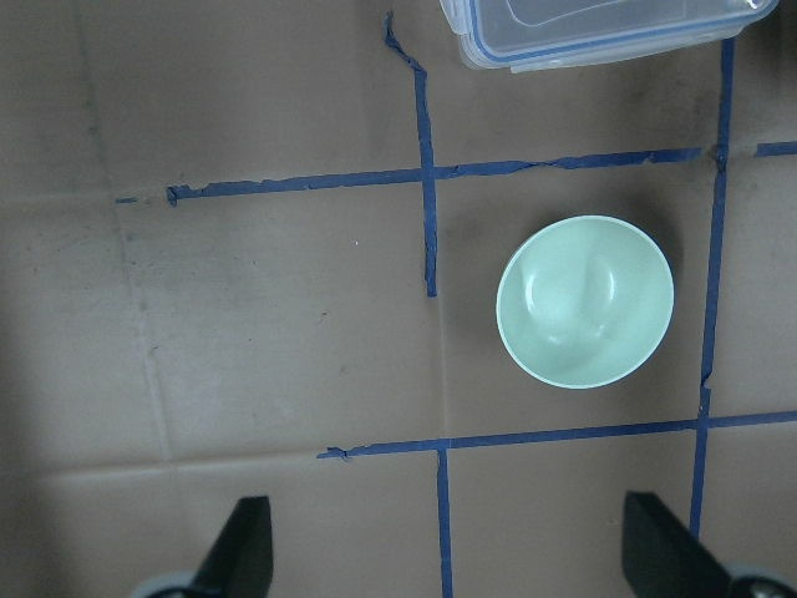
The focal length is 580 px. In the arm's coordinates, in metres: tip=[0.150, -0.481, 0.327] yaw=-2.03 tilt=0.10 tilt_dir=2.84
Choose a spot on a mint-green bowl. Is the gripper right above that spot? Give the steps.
Mint-green bowl: pixel (585, 289)
Going straight down, the gripper lands at: (410, 293)
Error right in the image ≈ 0.148 m
Error up in the image ≈ 0.000 m
Image right, in the arm's axes = (cos(yaw), sin(yaw)) = (cos(-2.03), sin(-2.03)) = (-0.443, -0.896)
Image up, in the arm's axes = (-sin(yaw), cos(yaw)) = (0.896, -0.443)
Move = error right × image right + error up × image up = 0.148 × (-0.443, -0.896) + 0.000 × (0.896, -0.443) = (-0.066, -0.133) m
Target = tip + move = (0.150, -0.481) + (-0.066, -0.133) = (0.084, -0.614) m
Length of the move = √((-0.066)² + (-0.133)²) = 0.148 m
Lined up (within 0.02 m)? 0.148 ≥ 0.02, so no
